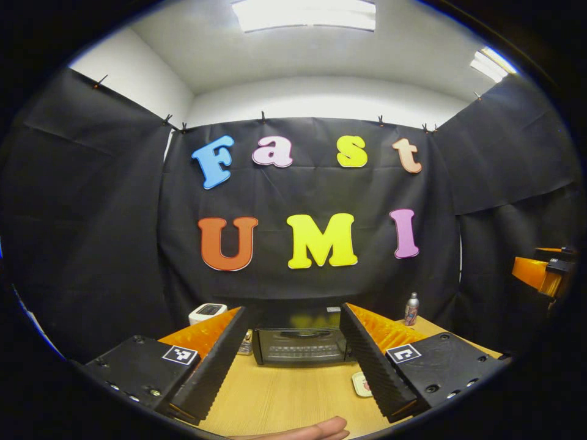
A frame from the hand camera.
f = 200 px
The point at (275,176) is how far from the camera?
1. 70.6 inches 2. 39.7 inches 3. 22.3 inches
2

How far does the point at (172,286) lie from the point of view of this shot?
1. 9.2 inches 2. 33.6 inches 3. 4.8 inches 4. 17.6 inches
2

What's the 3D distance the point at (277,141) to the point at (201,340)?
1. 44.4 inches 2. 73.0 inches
1

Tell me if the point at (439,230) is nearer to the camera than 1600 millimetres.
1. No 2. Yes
2

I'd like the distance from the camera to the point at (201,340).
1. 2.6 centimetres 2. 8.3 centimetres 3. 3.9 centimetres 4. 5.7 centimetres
2

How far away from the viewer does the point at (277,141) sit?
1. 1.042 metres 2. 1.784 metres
1

